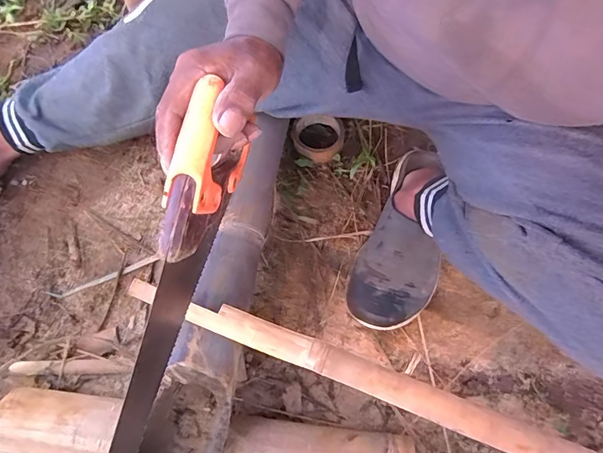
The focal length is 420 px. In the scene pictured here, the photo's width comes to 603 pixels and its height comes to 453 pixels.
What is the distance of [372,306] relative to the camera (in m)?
0.54

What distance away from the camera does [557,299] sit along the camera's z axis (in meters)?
0.26

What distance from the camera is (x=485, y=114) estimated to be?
1.140 ft

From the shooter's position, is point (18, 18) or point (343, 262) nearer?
point (343, 262)

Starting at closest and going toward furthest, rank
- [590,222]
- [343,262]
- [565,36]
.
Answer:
[565,36] < [590,222] < [343,262]

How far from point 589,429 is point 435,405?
26.5 cm

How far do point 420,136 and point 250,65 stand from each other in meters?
0.43

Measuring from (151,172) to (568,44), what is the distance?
2.016 ft

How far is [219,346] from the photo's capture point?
0.45 m

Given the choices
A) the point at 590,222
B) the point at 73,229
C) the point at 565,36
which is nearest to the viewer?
the point at 565,36

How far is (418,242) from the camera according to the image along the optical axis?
0.55 metres

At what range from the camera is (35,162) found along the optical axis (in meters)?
0.71

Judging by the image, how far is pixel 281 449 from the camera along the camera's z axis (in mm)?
466

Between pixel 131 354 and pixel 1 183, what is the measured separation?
368 millimetres

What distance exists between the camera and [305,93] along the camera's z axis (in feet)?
1.71

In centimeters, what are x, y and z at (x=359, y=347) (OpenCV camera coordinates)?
(7.8, 15.8, 56.4)

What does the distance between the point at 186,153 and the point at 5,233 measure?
0.53 meters

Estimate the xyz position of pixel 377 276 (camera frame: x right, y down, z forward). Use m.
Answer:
(0.100, 0.064, 0.545)

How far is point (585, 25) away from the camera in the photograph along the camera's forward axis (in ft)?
0.56

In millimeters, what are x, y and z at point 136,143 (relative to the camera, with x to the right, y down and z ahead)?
(-274, -141, 698)

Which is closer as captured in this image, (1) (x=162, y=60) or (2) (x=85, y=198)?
(1) (x=162, y=60)

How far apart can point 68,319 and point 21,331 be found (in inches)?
2.62

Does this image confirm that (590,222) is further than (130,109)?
No
